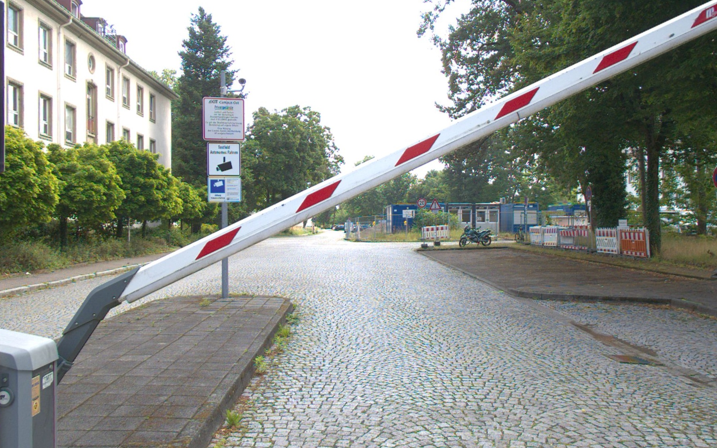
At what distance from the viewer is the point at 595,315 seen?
1223 centimetres

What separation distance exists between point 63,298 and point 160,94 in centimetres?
4107

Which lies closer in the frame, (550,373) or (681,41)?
(681,41)

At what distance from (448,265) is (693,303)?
13748mm

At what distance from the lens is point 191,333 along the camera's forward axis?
8.13 m

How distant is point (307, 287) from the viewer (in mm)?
15789

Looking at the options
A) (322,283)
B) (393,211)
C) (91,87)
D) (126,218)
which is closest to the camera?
(322,283)

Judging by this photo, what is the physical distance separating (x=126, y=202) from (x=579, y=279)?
2040cm

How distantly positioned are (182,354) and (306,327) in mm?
3053

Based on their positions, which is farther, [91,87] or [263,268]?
[91,87]

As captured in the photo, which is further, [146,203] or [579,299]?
[146,203]

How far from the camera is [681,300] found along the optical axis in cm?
1279

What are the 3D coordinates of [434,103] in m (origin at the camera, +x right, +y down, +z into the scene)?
(5.38, -8.12, 45.76)

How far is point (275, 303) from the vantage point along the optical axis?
439 inches

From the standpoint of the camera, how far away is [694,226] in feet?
129

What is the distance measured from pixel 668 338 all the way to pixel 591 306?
12.0ft

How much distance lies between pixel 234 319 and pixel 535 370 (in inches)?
171

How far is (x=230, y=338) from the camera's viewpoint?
7841 mm

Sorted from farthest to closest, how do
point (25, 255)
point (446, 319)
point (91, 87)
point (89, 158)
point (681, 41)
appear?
point (91, 87) > point (89, 158) > point (25, 255) > point (446, 319) > point (681, 41)

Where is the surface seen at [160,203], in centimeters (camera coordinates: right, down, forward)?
(-928, -91, 3037)

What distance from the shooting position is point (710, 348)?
8.84 m

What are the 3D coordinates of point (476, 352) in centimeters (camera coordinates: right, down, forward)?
(149, 155, 823)

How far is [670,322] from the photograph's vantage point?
11013 millimetres
